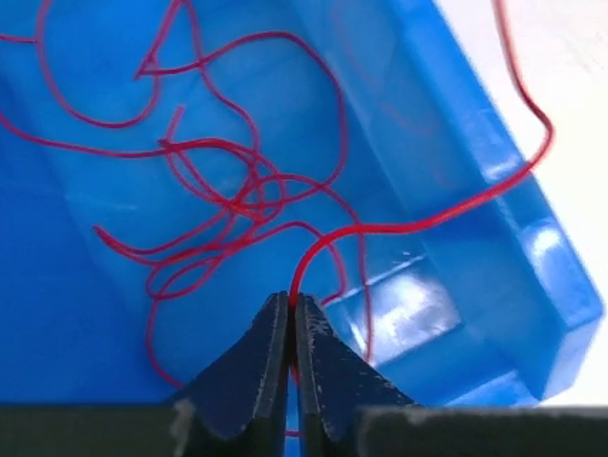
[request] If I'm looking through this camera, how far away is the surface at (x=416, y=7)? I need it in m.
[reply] Approximately 0.128 meters.
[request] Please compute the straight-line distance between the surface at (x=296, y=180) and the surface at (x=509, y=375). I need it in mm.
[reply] Close to 111 millimeters.
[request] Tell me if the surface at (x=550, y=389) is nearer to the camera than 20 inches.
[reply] Yes
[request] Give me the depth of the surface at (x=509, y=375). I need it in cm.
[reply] Roughly 18.4 centimeters from the viewpoint.
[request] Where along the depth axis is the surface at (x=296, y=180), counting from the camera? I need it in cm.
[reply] Around 23.4 centimeters.
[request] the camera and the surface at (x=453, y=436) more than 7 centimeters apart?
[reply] No
